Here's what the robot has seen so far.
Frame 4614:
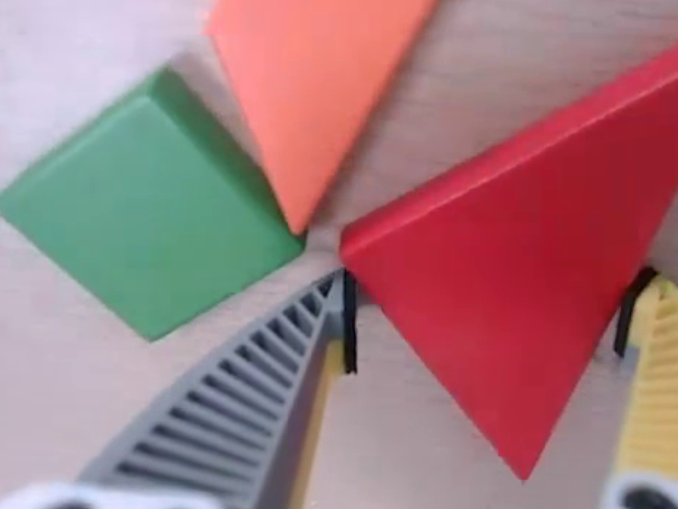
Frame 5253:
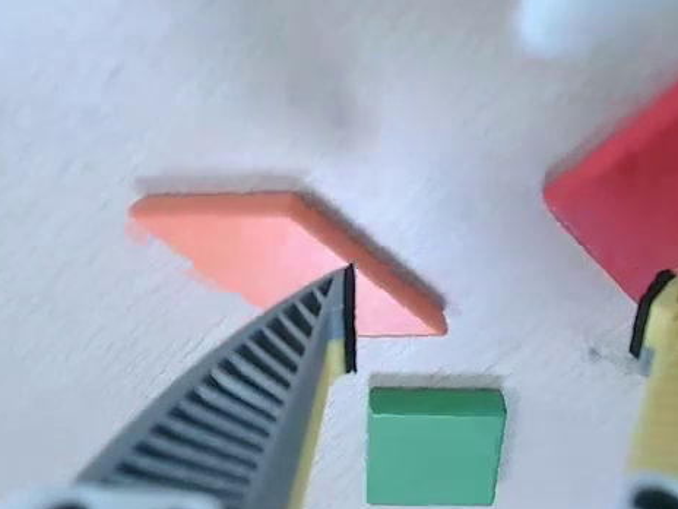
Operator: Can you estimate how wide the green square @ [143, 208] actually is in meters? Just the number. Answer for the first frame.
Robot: 0.035
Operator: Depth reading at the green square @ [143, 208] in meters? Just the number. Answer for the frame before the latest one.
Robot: 0.103
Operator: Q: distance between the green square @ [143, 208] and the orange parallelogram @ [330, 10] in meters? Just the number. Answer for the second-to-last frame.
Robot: 0.042
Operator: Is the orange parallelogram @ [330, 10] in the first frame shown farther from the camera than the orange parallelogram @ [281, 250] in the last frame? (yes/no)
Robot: No
